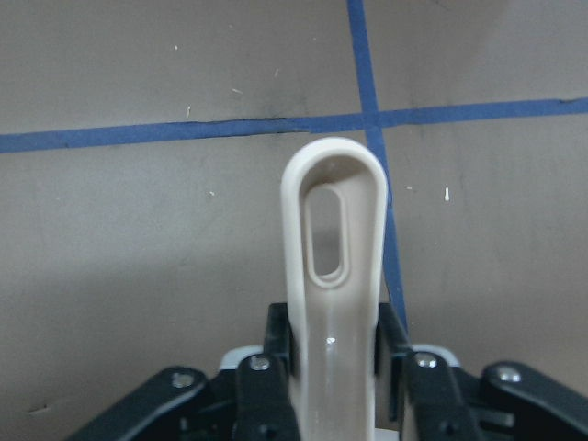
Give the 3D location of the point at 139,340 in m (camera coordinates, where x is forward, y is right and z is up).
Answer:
(0.226, -0.085, -0.064)

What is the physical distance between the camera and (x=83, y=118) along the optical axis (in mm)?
231

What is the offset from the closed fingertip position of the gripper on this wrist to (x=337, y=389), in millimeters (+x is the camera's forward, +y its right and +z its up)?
(3, 2, -25)

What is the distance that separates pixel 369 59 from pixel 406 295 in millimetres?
140

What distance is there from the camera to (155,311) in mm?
228

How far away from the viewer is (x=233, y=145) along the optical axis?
0.240 m

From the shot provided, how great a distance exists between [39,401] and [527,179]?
298 millimetres

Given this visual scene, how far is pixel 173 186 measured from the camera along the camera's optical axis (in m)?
0.234

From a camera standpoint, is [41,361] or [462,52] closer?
[41,361]

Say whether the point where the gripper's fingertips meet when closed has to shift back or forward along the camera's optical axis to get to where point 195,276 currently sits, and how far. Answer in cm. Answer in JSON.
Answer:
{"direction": "forward", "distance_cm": 7.3}

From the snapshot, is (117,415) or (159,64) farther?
(159,64)

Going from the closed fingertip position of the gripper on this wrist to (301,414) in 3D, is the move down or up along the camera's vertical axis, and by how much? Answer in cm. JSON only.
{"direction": "down", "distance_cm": 3.3}

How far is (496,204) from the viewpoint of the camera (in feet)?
0.841

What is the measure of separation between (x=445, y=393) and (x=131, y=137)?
20.5 centimetres

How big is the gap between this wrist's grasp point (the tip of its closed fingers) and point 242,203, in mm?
102

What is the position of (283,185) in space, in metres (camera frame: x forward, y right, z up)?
(0.134, -0.006, 0.011)

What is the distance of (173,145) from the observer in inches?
9.29

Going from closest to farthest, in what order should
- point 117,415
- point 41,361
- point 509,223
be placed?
point 117,415 → point 41,361 → point 509,223

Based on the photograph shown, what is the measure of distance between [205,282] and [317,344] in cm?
9.4

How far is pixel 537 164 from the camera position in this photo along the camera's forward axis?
26.2cm

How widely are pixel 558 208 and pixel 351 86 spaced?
14.6 centimetres

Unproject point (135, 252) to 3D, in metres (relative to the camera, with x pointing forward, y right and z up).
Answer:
(0.229, -0.089, -0.017)

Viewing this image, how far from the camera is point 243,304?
234mm

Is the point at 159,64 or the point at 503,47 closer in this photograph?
the point at 159,64

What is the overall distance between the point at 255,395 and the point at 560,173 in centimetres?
25.0

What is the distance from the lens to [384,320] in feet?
0.463

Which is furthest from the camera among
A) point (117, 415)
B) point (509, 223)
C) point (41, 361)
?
point (509, 223)
